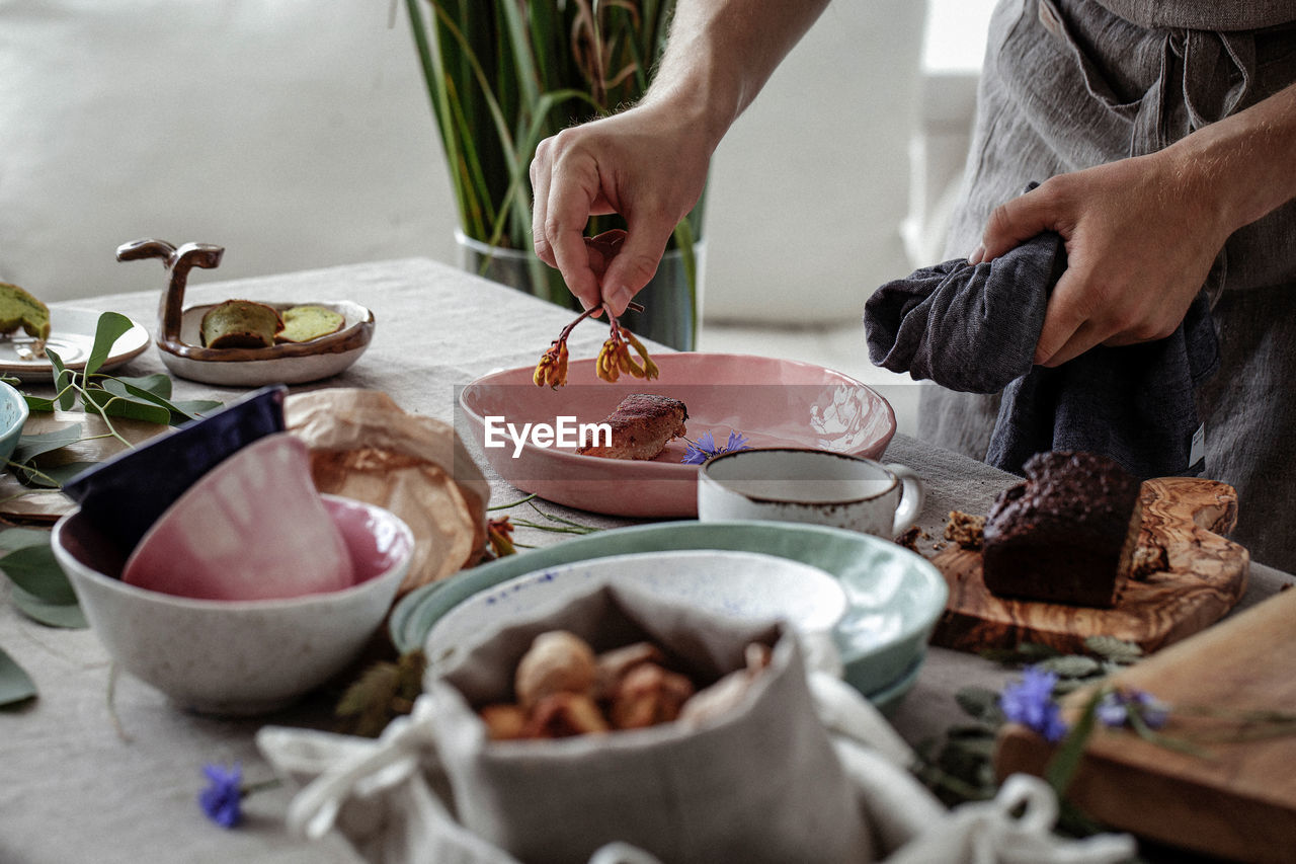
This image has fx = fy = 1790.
### Would you mind estimating how wide the speckled white bowl at [237, 631] is? Use a full sentence.
The estimated width of the speckled white bowl at [237, 631] is 5.1 in.

### Who is nearer to the camera, the gray crumpled cloth at [1044, 400] or the white ceramic mug at [809, 489]? Use a full sentence.
Checking the gray crumpled cloth at [1044, 400] against the white ceramic mug at [809, 489], the one with less depth is the white ceramic mug.

### How long would the white plate at [665, 580] be if I held it up to a ruler? Use a full sentence.
The estimated length of the white plate at [665, 580] is 7.5 in.

### What is the longest dimension of the white ceramic mug at [809, 489]? Use a full sentence.
Along its longest axis, the white ceramic mug at [809, 489] measures 4.9 in.

